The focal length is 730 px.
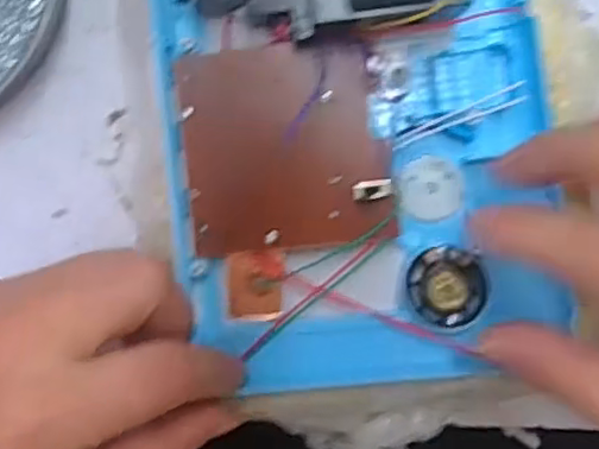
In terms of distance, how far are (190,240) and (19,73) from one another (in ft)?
0.351

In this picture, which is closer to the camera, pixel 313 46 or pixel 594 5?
pixel 313 46

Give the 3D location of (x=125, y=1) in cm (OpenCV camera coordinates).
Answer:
(-6.4, -8.2, 25.9)

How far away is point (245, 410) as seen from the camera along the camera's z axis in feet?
0.881

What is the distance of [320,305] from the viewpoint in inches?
10.79

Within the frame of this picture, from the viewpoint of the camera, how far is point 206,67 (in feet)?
0.841

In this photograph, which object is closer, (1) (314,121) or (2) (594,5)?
(1) (314,121)

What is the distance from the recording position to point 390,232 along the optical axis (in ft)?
0.862

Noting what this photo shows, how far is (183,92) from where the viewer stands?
0.847ft

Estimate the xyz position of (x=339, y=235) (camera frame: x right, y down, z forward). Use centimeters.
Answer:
(1.4, 0.4, 26.0)

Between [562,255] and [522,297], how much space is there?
5.3cm

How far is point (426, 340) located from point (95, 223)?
14.0 centimetres

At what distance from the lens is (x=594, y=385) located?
0.219 m

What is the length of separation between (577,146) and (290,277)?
0.110 m

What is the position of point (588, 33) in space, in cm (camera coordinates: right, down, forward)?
(10.1, -6.7, 25.8)

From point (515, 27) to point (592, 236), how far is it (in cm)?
8.8

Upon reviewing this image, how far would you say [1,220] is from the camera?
30.6 cm

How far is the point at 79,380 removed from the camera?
0.217 meters

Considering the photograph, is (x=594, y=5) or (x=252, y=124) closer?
(x=252, y=124)

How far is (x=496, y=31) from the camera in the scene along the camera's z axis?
0.256 metres

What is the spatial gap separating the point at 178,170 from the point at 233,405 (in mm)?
86
